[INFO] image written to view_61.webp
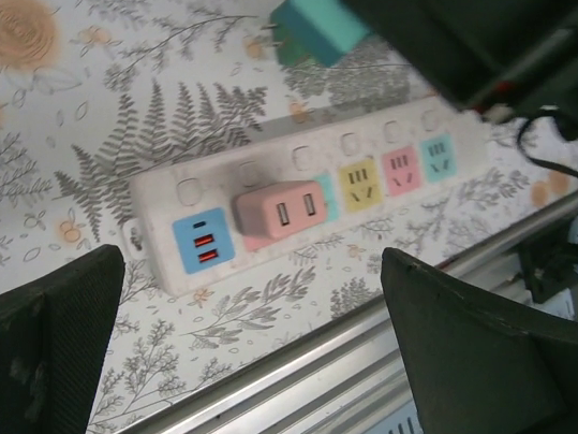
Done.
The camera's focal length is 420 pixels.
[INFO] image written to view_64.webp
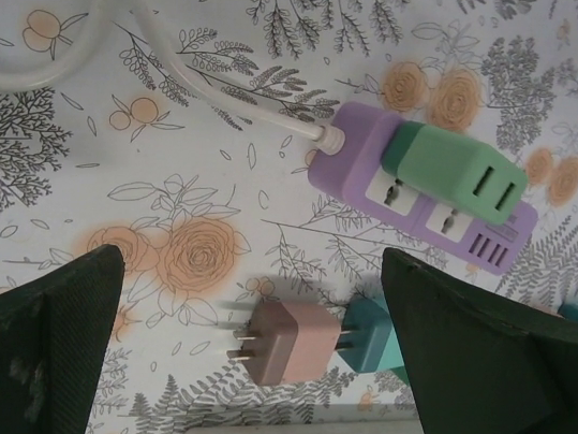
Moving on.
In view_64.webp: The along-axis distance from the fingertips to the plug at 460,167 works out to 0.04 metres.
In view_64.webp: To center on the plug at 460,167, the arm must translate right.
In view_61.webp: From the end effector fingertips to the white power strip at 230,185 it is 0.12 metres.
